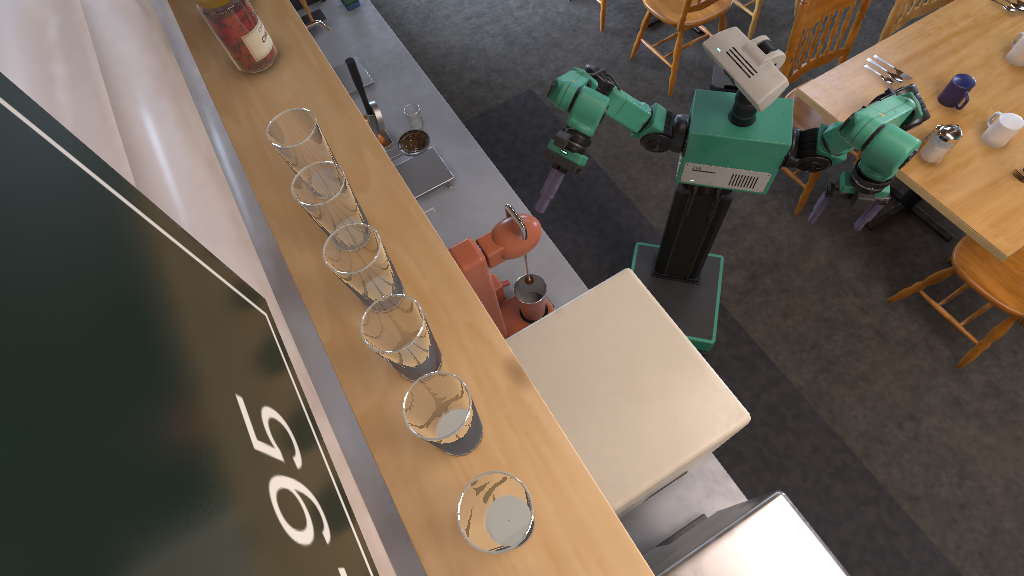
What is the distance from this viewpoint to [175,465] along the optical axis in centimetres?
26.4

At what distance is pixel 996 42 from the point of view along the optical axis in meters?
2.217

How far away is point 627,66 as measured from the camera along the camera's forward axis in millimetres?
3388

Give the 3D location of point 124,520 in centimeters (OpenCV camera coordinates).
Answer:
(-15.1, 9.0, 21.3)

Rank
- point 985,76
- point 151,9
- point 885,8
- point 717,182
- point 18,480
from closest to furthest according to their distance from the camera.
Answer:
point 18,480 → point 151,9 → point 717,182 → point 985,76 → point 885,8

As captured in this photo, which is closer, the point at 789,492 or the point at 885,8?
the point at 789,492

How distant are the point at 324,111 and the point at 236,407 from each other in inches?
32.57

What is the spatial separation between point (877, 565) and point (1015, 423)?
0.870 metres

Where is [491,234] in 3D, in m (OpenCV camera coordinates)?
(-0.047, -0.124, 1.265)

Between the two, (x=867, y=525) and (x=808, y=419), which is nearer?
(x=867, y=525)

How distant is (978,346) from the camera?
2.252 metres

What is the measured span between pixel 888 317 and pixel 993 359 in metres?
0.429

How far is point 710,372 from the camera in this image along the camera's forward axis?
0.916 metres

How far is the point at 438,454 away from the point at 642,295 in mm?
469

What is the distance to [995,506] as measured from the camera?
213.8 centimetres

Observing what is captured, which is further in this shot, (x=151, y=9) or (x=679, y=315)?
(x=679, y=315)

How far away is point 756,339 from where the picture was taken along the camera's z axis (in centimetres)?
253.2

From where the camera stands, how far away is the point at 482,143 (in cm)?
322.0

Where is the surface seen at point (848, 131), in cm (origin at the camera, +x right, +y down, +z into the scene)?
(61.0, -28.4, 99.1)

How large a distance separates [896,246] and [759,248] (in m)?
0.642

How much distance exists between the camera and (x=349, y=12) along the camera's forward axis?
2.474m

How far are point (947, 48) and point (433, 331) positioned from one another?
257.7 centimetres

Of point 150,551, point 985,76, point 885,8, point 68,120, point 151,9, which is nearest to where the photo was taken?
point 150,551
